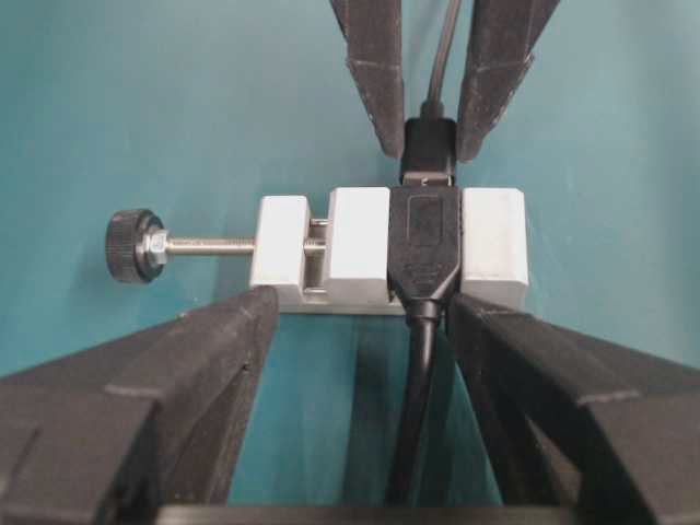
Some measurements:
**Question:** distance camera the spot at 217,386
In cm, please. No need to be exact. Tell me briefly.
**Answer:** About 11 cm.

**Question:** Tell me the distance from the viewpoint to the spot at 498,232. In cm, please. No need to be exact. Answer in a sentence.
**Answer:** It's roughly 16 cm from the lens.

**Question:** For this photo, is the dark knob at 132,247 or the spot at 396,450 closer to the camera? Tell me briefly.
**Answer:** Looks like the spot at 396,450.

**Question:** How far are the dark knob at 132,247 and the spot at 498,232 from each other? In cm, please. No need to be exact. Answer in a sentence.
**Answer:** My estimate is 9 cm.

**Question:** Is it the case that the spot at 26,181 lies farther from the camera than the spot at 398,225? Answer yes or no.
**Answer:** yes

